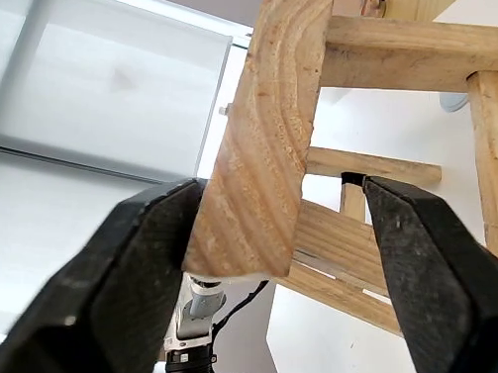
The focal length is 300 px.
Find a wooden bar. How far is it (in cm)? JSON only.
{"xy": [373, 52], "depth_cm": 12.4}
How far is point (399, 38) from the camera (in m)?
0.123
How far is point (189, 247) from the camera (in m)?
0.078
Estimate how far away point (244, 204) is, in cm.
8.2
